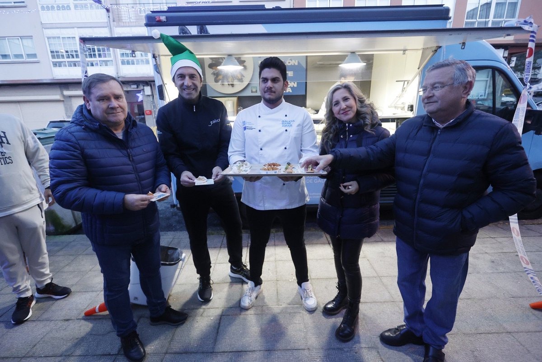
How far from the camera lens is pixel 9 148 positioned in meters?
2.37

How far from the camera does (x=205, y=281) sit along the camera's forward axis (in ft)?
8.91

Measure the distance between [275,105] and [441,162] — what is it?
1318mm

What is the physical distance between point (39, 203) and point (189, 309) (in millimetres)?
1827

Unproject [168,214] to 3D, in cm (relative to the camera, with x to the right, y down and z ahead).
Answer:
(-204, 67, 519)

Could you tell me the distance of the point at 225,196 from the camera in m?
2.54

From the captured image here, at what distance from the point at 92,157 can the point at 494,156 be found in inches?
95.9

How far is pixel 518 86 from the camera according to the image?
3834 mm

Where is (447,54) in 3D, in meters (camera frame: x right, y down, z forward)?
(2.55, -1.83, 3.79)

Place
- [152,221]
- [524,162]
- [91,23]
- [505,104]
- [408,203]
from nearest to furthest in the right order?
[524,162], [408,203], [152,221], [505,104], [91,23]

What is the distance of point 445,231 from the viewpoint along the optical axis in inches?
63.1

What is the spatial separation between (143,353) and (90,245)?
2.49 metres

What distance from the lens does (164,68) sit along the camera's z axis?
13.6 feet

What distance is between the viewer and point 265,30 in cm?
368

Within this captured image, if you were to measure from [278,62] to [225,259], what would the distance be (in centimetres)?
248

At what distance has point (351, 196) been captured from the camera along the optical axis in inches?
78.3

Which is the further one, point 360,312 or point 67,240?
point 67,240

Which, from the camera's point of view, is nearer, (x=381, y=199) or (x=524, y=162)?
(x=524, y=162)

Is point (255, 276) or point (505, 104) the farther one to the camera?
point (505, 104)

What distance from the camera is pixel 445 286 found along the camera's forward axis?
1749mm

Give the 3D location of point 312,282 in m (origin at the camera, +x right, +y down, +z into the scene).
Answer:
(0.46, 1.12, 2.90)

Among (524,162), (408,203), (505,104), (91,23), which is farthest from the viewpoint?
(91,23)

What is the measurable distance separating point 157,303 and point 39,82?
17928mm
